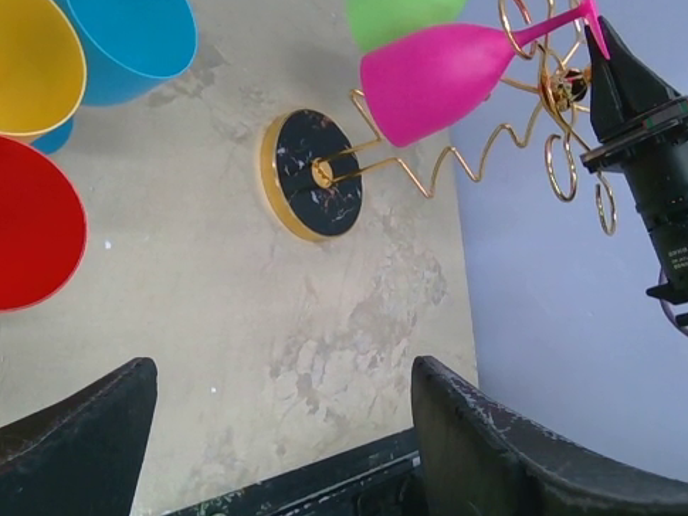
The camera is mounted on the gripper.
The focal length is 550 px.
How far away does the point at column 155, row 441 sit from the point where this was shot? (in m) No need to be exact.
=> 0.46 meters
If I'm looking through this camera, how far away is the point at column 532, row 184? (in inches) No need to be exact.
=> 35 inches
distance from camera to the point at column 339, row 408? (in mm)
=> 640 millimeters
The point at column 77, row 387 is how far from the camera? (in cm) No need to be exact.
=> 41 centimeters
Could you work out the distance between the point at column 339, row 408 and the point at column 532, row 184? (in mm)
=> 497 millimeters
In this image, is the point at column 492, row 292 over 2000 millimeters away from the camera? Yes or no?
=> No
